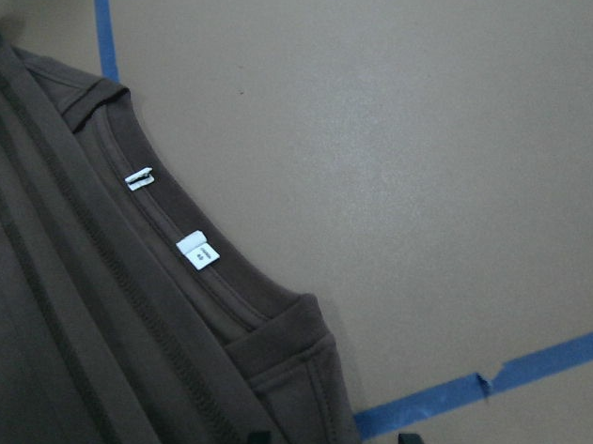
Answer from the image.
the spot at 153,392 depth estimate ... 182 mm.
nearest to cam (the spot at 439,202|the spot at 281,409) ... The spot at 281,409.
the spot at 509,407 depth from viewpoint ... 168 mm.
d(the spot at 509,407, the spot at 439,202) ... 94 mm.
